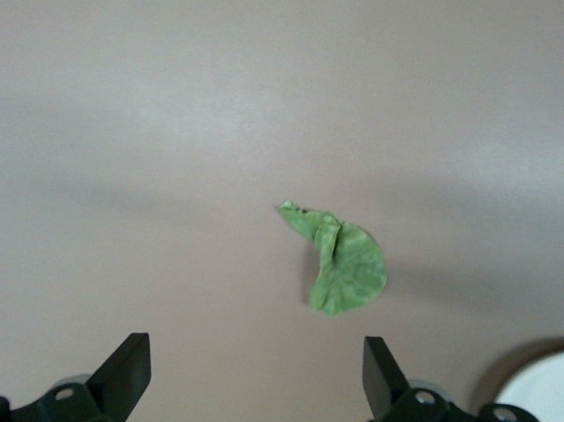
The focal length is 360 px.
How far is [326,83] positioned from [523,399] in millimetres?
415

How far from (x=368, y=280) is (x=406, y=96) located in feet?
0.663

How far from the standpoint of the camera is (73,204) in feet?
1.455

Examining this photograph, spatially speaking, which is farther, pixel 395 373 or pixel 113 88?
pixel 113 88

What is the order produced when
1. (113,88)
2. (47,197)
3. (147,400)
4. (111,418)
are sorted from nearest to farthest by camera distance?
1. (111,418)
2. (113,88)
3. (47,197)
4. (147,400)

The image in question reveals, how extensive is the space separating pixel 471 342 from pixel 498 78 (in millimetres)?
289

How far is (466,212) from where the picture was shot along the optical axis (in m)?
0.391

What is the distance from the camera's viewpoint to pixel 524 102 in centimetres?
36.7

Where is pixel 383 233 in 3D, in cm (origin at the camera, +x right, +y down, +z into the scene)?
(11.3, 2.5, 40.5)

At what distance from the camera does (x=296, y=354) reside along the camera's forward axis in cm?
44.1

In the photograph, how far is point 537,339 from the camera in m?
0.402

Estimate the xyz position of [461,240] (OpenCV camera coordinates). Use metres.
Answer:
(0.196, 0.033, 0.396)

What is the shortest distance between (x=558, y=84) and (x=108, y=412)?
1.493 ft

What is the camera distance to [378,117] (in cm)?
38.6

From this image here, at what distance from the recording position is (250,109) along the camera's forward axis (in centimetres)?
40.1

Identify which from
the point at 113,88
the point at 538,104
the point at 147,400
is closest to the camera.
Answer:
the point at 538,104

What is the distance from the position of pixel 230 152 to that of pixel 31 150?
24.9 centimetres

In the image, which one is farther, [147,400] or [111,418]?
[147,400]

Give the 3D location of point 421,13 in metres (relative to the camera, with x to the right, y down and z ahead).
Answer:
(0.140, -0.199, 0.366)

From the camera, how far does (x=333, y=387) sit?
17.39 inches

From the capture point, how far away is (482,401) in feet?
1.380

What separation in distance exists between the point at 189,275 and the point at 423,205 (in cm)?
28.4

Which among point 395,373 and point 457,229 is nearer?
point 395,373
